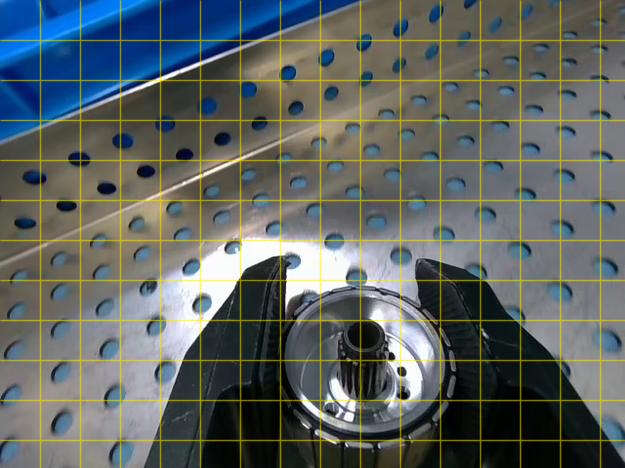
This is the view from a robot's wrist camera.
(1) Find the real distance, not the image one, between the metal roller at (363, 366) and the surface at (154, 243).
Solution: 0.097 m
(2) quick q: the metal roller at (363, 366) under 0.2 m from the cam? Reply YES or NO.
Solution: YES
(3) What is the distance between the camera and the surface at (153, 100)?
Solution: 0.129 m
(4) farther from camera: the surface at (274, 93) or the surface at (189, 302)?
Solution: The surface at (274, 93)
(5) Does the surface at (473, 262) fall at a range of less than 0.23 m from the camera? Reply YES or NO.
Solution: YES
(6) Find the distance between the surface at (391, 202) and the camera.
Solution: 0.139 m
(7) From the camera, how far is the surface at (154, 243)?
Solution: 0.141 m
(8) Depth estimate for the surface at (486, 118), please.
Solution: 0.155 m
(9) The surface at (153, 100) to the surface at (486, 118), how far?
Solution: 0.128 m
